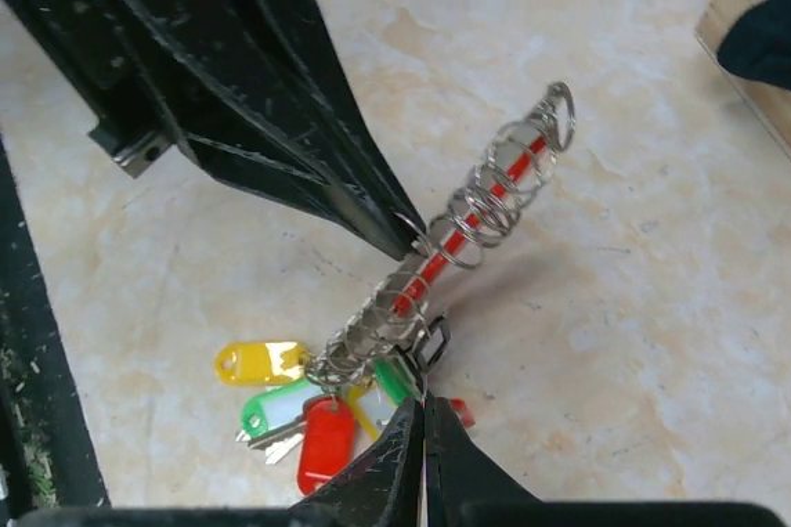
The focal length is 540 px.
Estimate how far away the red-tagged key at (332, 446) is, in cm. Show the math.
True size ≈ 2.4 cm
Edges: (301, 443), (352, 449)
Apparent size = √((352 - 301)² + (449 - 443)²) = 51 px
Distance from the camera = focal length · true size / apparent size = 540 · 2.4 / 51 = 25.4 cm
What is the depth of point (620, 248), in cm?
29.4
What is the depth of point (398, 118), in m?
0.32
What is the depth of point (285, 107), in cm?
14.6
